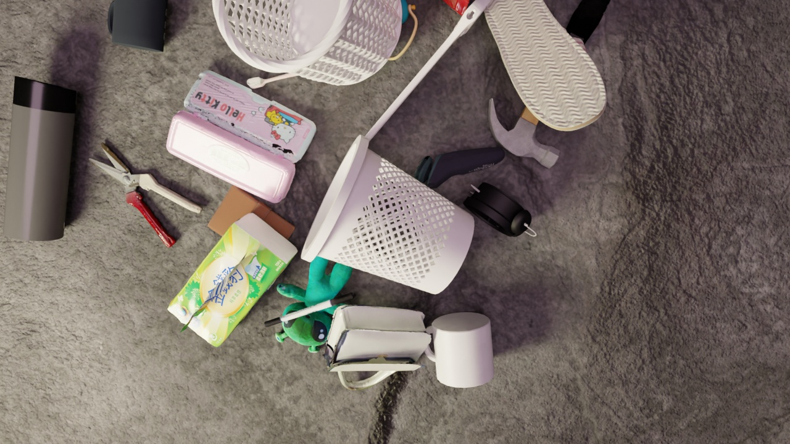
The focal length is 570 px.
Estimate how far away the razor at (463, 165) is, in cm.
87.3
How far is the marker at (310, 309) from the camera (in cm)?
87.3
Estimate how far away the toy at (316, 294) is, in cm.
91.0
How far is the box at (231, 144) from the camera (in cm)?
87.0
